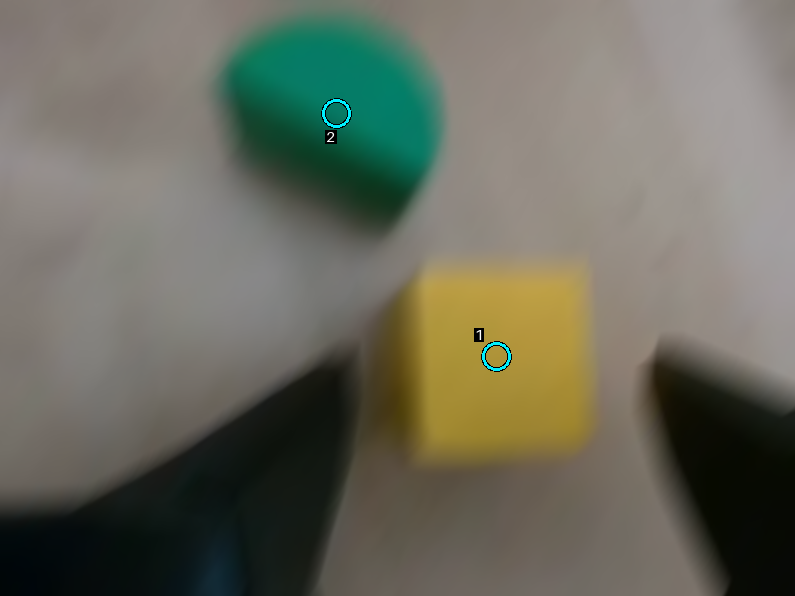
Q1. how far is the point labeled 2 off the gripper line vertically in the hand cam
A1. Up 4.7 centimeters.

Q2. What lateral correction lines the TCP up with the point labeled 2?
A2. Left 2.7 centimeters.

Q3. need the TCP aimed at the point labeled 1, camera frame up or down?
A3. Up.

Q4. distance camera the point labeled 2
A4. 9.6 centimeters.

